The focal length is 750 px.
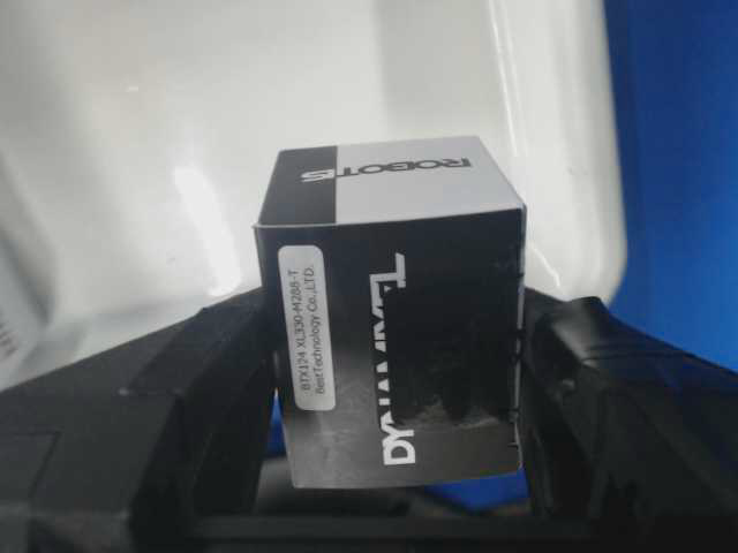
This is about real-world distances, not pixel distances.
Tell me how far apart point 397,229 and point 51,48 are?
0.171 metres

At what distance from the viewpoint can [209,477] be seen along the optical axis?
11.9cm

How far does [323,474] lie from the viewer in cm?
14.7

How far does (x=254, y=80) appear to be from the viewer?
0.790ft

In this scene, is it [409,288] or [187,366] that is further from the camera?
[409,288]

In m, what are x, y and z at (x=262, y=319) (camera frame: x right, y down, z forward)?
(-0.018, 0.006, 0.134)

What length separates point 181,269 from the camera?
0.901 feet

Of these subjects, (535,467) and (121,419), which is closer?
(121,419)

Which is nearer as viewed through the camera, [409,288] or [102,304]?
[409,288]

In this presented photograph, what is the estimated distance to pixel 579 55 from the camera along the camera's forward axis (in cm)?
21.2

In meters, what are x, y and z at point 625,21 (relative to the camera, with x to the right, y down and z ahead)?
(0.081, -0.083, 0.234)

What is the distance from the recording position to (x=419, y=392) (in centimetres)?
13.8

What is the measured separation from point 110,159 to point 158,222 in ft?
0.088

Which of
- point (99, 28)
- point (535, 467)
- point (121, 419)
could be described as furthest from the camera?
point (99, 28)

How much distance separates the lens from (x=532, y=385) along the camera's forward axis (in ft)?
0.379

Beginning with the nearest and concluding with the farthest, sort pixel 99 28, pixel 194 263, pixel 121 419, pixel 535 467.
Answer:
pixel 121 419
pixel 535 467
pixel 99 28
pixel 194 263

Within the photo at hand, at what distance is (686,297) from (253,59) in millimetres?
180

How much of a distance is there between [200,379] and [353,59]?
6.29 inches

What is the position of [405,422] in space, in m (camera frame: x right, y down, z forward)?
(0.008, 0.026, 0.141)

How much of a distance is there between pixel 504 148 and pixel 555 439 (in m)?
0.149

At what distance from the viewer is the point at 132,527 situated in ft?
0.263

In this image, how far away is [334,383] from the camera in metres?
0.138

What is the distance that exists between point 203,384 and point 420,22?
16.3 cm
